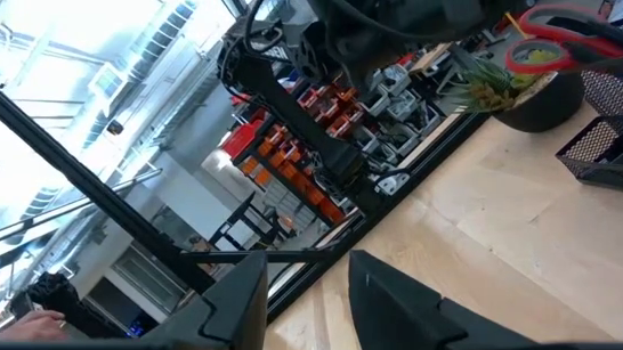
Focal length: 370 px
How far are you from the red-handled scissors @ (589, 41)? Measure from the fingertips.
1. 77.7 cm 2. 161.1 cm 3. 37.5 cm
Answer: 3
